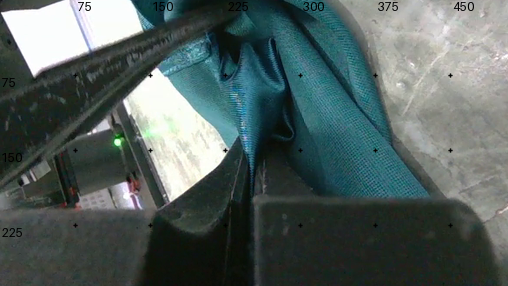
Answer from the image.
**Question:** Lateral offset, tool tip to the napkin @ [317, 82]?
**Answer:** 0.02 m right, roughly.

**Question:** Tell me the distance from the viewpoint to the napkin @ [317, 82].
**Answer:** Around 0.11 m.

